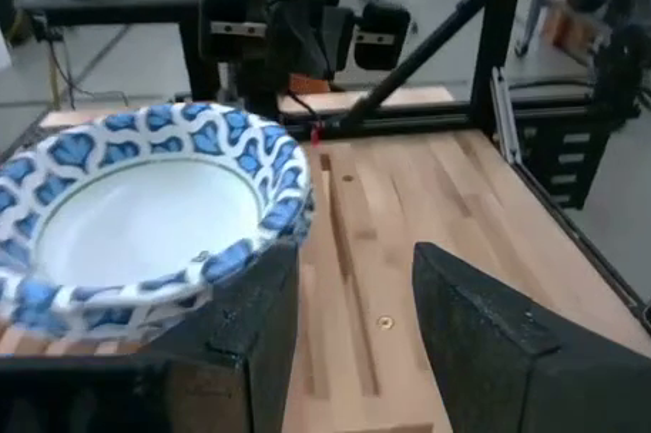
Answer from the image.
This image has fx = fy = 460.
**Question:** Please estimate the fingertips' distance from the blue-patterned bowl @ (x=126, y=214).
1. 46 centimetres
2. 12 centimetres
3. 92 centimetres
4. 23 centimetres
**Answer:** 4

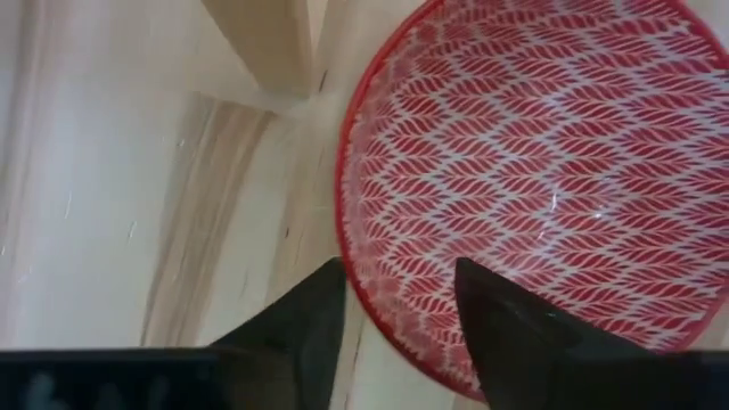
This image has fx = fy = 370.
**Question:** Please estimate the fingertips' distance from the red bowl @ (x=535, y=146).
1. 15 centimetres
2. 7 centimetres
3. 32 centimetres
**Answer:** 2

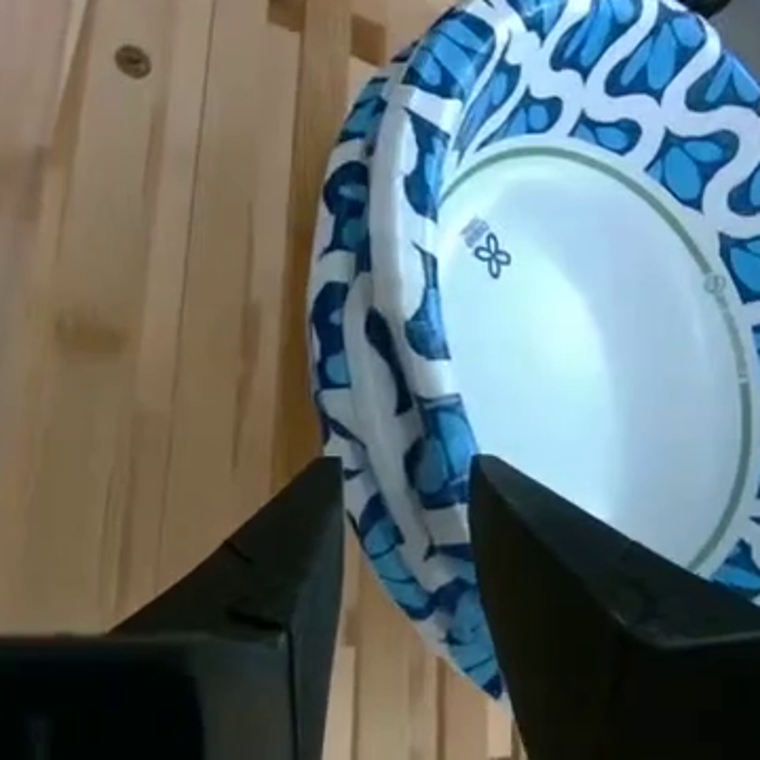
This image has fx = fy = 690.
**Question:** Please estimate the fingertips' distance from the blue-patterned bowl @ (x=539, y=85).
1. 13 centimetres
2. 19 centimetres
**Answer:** 1

